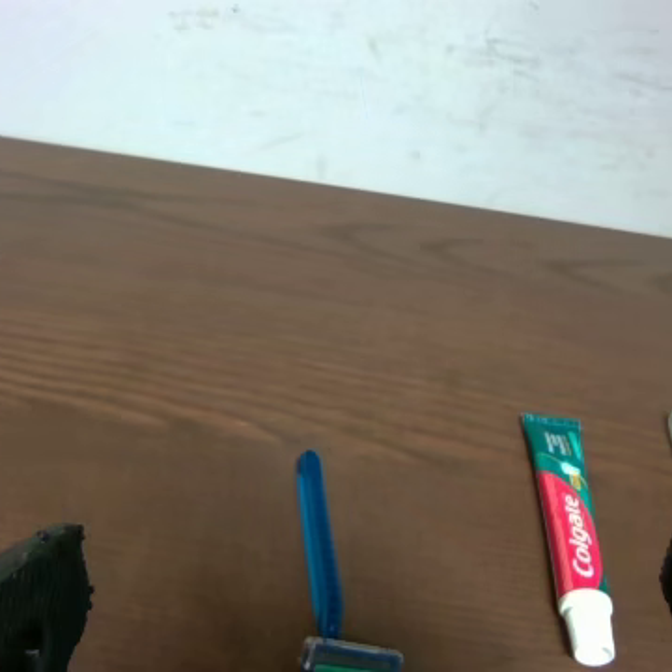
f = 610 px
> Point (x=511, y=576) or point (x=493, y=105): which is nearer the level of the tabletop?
Point (x=511, y=576).
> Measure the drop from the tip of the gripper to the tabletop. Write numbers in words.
Sixteen centimetres.
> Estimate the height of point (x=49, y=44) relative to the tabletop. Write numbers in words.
Nine centimetres.
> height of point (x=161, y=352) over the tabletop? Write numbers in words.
Zero centimetres.
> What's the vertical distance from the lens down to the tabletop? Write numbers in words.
Twenty-four centimetres.
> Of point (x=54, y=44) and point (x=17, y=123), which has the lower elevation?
Point (x=17, y=123).
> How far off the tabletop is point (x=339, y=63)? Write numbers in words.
Eleven centimetres.
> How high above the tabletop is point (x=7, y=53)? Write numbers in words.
Eight centimetres.
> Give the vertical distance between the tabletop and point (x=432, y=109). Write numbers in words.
Nine centimetres.
